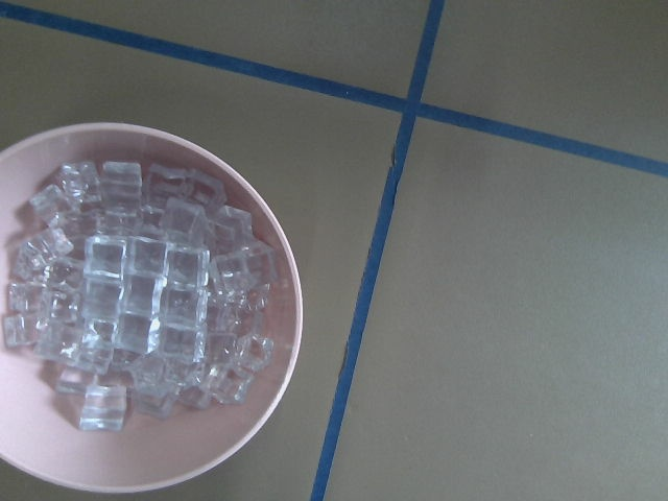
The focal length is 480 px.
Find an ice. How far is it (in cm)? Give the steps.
Location: (105, 404)
Endpoints: (102, 429), (104, 386)
Size in the image = √((104 − 102)² + (429 − 386)²) = 43 px
True size ≈ 2.6 cm
Depth = focal length × true size / size in the image = 480 × 2.6 / 43 = 29.0 cm
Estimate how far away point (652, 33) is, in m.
0.354
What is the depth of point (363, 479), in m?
0.370
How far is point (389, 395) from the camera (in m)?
0.366
